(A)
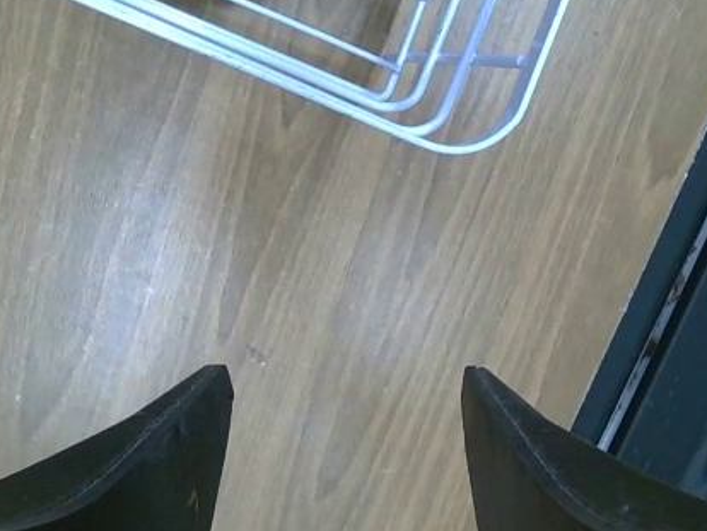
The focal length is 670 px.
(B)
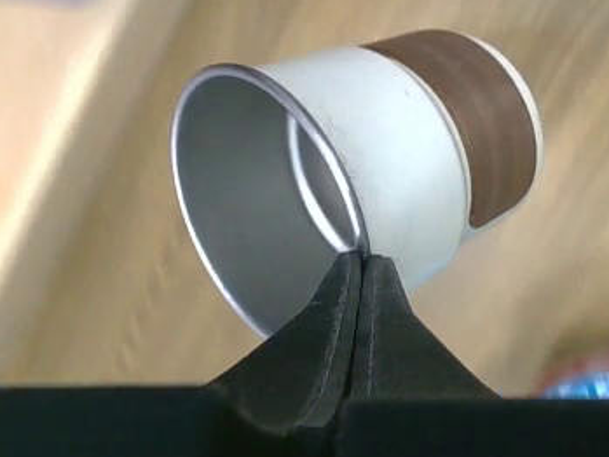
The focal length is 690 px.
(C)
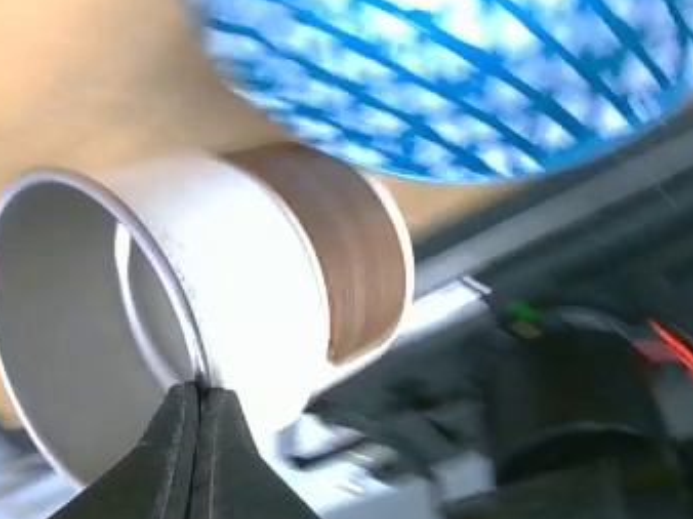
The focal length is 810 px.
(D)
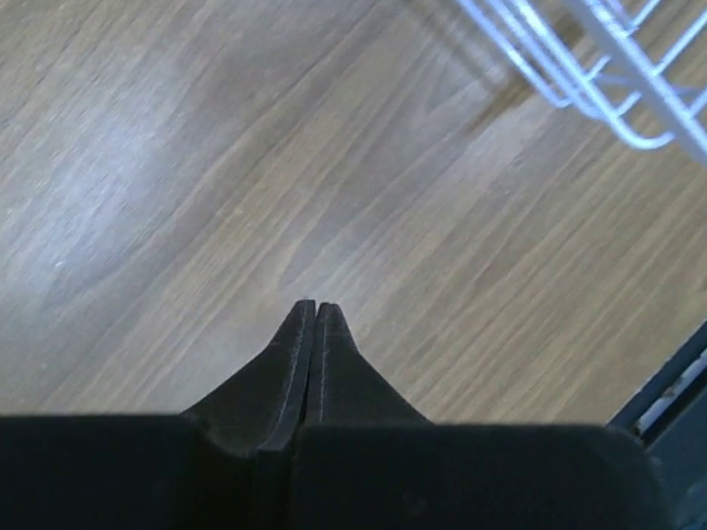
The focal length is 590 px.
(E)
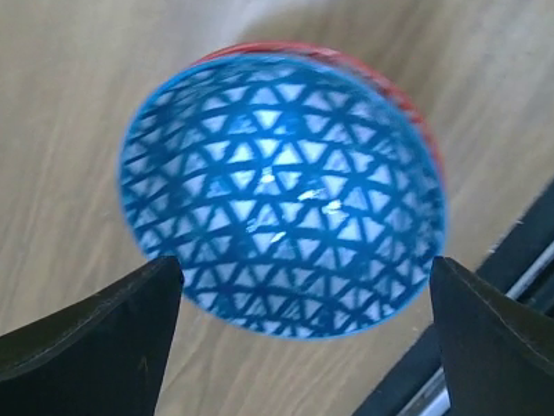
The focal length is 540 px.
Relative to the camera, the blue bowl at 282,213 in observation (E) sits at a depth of 0.243 m.
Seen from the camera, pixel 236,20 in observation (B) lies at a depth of 0.409 m.
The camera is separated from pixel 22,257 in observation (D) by 0.232 m.
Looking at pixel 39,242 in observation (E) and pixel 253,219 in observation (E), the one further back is pixel 39,242 in observation (E).
